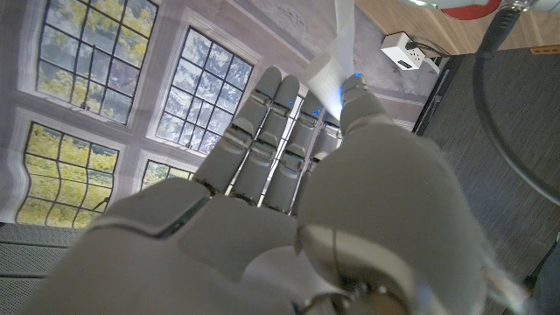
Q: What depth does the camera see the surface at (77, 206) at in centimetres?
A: 53.7 centimeters
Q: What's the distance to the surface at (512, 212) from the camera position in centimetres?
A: 119.0 centimeters
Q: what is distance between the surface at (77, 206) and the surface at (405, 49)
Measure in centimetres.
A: 107.4 centimeters
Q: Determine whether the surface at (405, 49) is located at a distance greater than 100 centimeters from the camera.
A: no
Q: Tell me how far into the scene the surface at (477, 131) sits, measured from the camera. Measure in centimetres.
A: 143.0 centimeters
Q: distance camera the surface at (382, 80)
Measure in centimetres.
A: 73.3 centimeters
